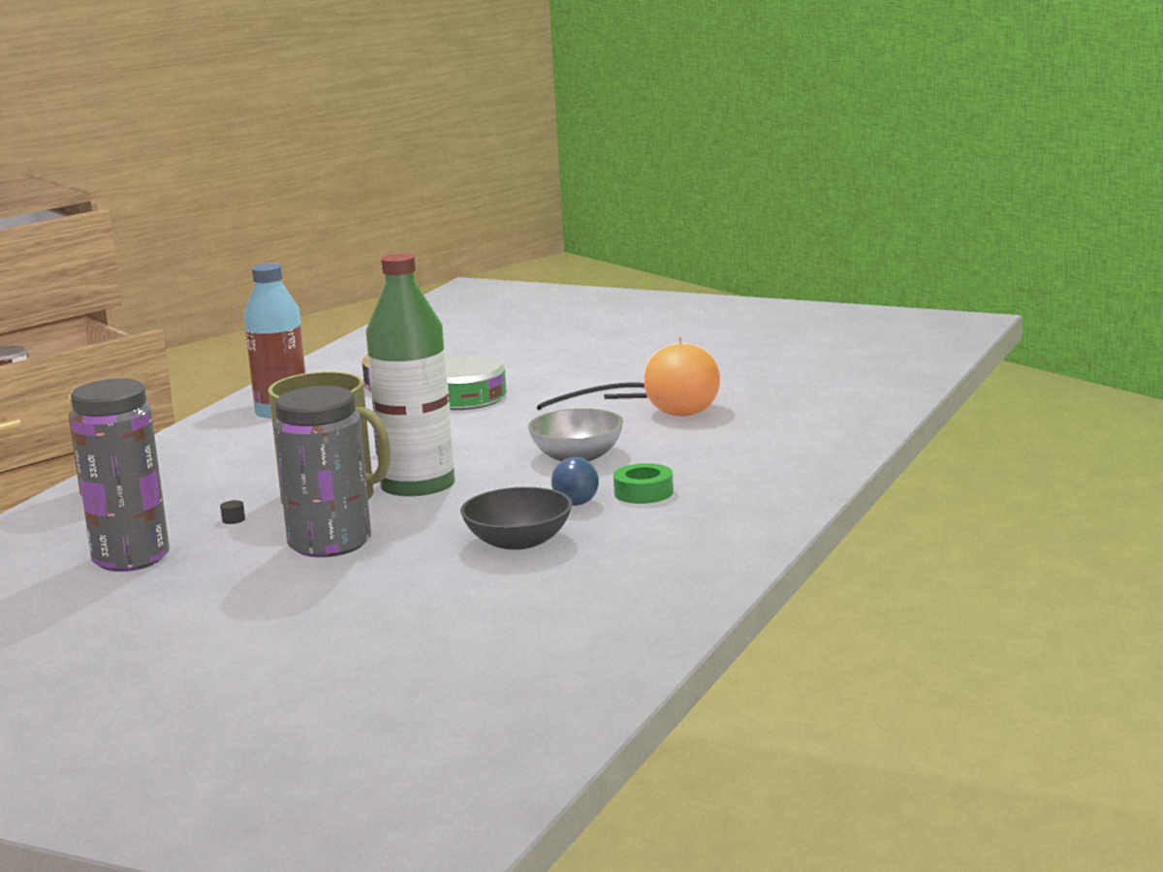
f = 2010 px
The camera sees the bowl at [517, 515] at a depth of 1.74 m.
The range from the camera to the jar at [322, 471] is 1.67 m.
From the lens, the surface at [338, 360] is about 2.25 m away.
The surface at [172, 177] is at a depth of 5.24 m.
The surface at [410, 447] is at a depth of 1.81 m.
Comparing the surface at [64, 8] and the surface at [264, 358], the smaller distance from the camera belongs to the surface at [264, 358].
The estimated distance from the bowl at [517, 515] to the jar at [322, 471] is 0.18 m.
The Euclidean distance from the surface at [64, 8] to the surface at [410, 447] measures 3.51 m.
